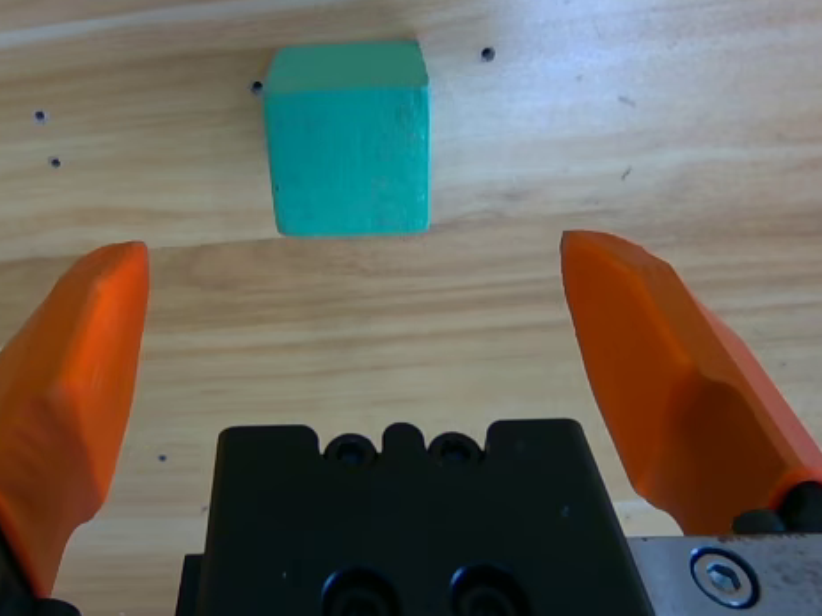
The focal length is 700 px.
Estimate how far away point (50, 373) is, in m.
0.096
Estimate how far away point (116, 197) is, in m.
0.230
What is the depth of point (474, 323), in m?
0.246
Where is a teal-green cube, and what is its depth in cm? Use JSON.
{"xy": [350, 139], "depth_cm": 16.9}
